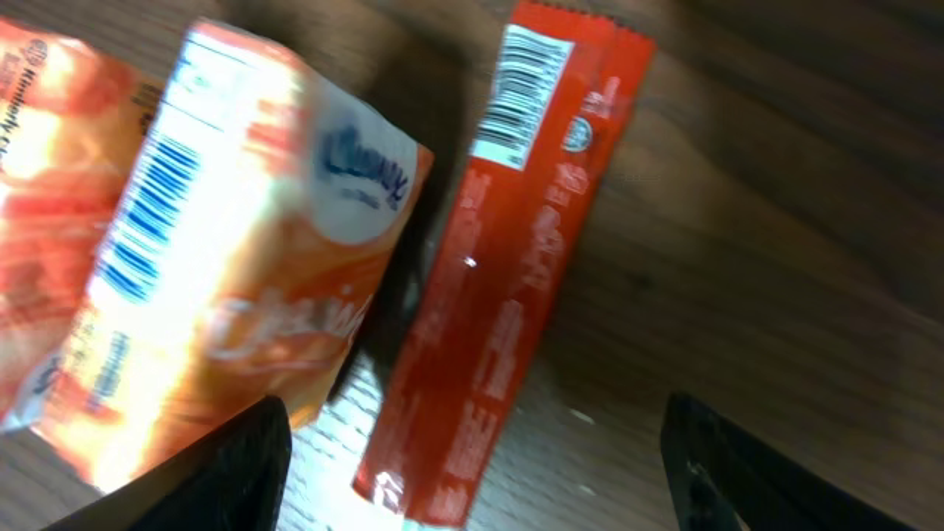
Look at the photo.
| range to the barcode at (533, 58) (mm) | 107 |
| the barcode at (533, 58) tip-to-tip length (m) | 0.032 |
